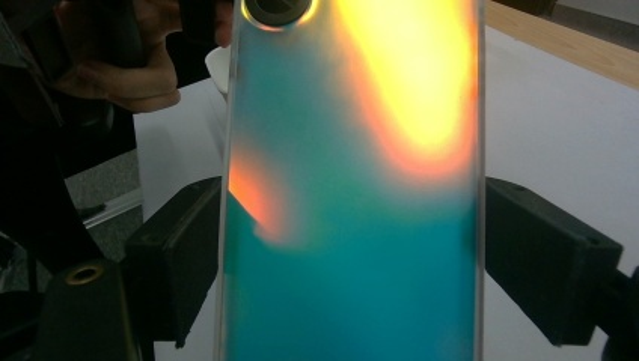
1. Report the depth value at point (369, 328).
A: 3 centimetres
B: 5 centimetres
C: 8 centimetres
C
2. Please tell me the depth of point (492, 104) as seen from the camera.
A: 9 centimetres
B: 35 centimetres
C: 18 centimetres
B
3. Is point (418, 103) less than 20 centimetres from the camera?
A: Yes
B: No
A
